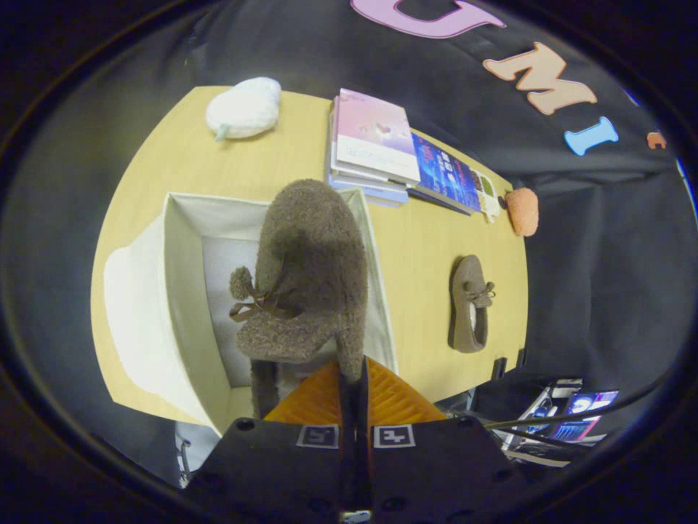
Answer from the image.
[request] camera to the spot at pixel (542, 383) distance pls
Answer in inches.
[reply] 33.7 in.
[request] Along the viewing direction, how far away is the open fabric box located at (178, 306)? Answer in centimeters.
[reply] 17.7 cm.
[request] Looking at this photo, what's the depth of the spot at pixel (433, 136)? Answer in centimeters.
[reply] 72.1 cm.
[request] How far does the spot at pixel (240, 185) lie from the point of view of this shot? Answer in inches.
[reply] 14.3 in.
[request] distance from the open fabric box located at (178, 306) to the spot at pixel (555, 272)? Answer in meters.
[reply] 1.428 m.
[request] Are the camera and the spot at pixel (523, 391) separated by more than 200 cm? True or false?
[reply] False.
